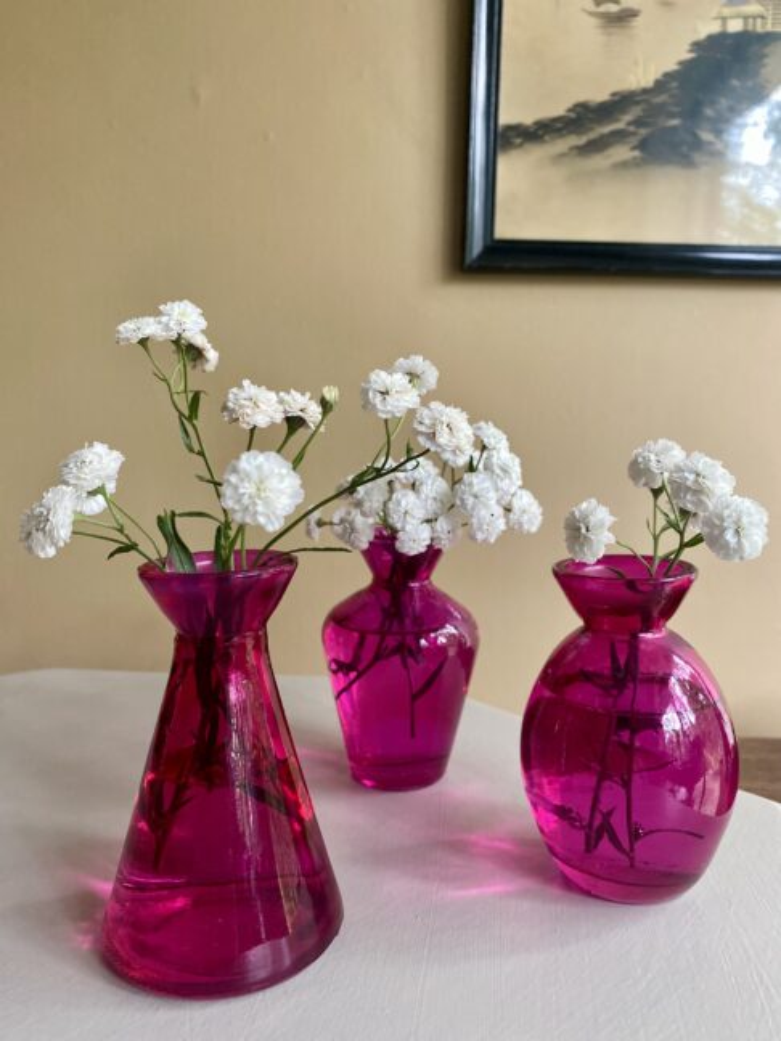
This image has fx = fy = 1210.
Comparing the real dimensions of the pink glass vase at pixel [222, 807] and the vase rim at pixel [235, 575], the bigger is the pink glass vase.
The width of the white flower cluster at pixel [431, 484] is 3 in.
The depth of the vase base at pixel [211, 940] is 13 in.
